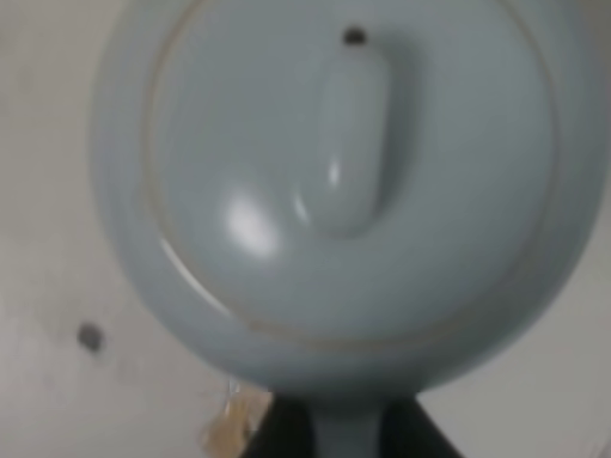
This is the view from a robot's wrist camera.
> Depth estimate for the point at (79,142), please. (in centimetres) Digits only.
27.4
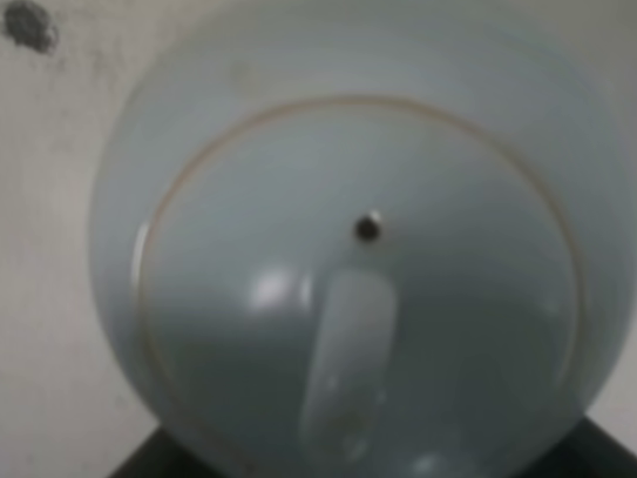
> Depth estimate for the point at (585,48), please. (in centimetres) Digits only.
14.2
